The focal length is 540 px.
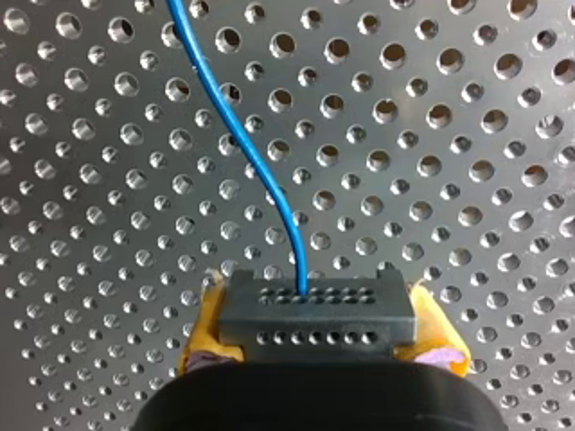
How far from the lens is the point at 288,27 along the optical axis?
19.6 centimetres

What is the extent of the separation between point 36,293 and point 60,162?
0.08 m

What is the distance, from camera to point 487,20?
18.5 centimetres

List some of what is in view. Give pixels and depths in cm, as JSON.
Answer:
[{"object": "table", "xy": [507, 180], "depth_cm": 21.1}, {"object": "connector", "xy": [317, 306], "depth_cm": 12.3}]

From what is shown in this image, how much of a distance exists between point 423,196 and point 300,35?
8.0cm

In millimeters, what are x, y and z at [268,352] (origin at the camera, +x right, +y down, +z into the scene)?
(-4, 31, 121)

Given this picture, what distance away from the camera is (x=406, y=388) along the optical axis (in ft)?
0.27

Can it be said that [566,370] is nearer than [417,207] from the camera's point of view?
No

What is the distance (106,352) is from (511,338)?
0.20m

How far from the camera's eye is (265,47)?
0.20 meters

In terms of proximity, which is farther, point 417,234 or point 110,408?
point 110,408

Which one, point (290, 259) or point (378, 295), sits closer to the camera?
point (378, 295)

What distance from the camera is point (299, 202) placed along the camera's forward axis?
0.23 m

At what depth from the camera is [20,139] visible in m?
0.23

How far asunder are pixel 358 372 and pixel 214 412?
23 millimetres

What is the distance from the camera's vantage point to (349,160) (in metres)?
0.22

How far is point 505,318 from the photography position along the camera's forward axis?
9.52 inches

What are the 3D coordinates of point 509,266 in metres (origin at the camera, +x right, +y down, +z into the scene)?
(0.096, 0.022, 0.231)
